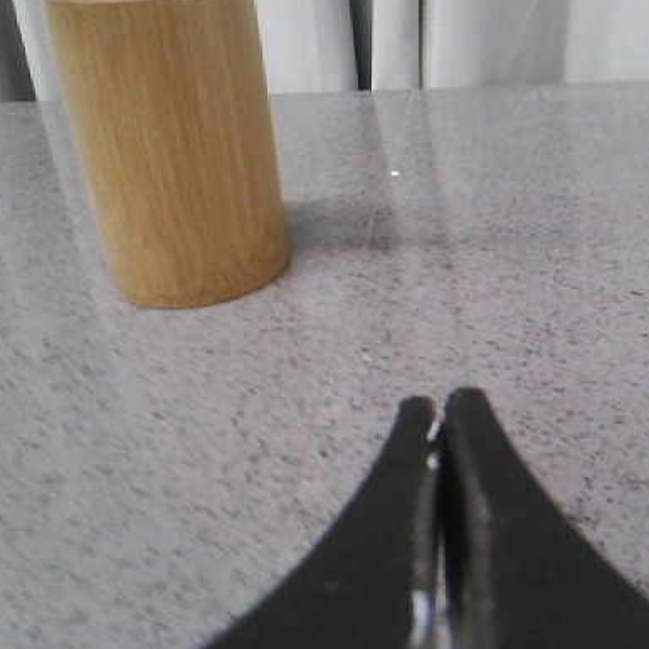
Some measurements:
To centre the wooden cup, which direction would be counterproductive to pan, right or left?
right
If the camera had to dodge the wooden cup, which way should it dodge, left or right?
right
